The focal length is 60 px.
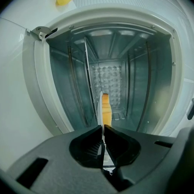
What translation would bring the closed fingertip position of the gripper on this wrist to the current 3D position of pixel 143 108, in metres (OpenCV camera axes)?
(0.127, -0.015, 0.033)

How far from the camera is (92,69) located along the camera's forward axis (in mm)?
284

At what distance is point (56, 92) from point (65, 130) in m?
0.080

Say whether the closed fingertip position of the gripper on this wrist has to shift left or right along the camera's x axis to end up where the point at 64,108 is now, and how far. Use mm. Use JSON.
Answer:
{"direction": "left", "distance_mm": 82}

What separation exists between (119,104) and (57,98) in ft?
1.094

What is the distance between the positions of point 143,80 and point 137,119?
17.7 centimetres

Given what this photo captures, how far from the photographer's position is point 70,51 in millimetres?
106

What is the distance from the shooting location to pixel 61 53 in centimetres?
10.6

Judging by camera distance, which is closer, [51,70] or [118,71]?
[51,70]

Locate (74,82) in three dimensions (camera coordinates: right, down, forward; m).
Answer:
(-0.055, -0.035, 0.137)

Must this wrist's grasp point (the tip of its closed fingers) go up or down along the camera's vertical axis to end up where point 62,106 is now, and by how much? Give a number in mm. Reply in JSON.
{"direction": "up", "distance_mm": 35}

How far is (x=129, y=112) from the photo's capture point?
0.949ft

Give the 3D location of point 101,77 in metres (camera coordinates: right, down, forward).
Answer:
(0.027, -0.107, 0.301)

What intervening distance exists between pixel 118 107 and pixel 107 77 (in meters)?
0.204

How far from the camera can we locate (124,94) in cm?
31.7

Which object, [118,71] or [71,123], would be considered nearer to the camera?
[71,123]

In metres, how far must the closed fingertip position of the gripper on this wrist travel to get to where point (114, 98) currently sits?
0.250

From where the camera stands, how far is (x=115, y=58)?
0.224m

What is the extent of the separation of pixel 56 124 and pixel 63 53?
6.22 inches

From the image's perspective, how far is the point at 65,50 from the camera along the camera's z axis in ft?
0.344

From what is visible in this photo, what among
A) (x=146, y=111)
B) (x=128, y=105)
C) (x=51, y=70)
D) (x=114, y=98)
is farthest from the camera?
(x=114, y=98)

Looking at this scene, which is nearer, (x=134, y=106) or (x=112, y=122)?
(x=134, y=106)

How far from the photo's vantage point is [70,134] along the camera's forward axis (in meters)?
0.068

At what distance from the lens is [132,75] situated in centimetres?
22.4

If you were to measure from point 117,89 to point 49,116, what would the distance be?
1.039ft

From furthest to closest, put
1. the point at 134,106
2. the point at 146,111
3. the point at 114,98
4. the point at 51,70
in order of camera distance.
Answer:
1. the point at 114,98
2. the point at 134,106
3. the point at 146,111
4. the point at 51,70

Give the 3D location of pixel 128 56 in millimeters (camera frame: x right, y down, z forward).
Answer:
(131, -176, 193)
